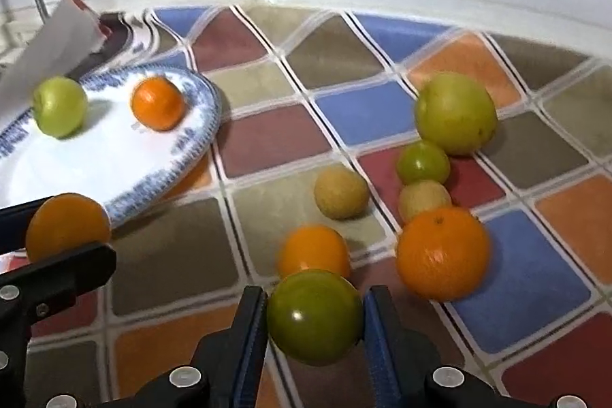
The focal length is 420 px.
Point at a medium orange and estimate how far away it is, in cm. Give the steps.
Location: (312, 251)
Endpoints: (279, 252), (348, 251)
Size in pixels = √((348 - 279)² + (252 - 251)²) = 69 px
Real size ≈ 3.0 cm
Distance = focal length × real size / size in pixels = 420 × 3.0 / 69 = 18.3 cm
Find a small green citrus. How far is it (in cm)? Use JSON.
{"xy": [423, 163], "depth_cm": 21.5}
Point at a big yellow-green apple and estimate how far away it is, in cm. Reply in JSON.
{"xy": [456, 113], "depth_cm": 22.3}
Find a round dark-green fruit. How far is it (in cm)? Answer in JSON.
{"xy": [314, 316], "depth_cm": 10.9}
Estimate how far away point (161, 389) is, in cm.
7.3
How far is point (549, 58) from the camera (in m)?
0.266
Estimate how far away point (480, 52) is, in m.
0.284
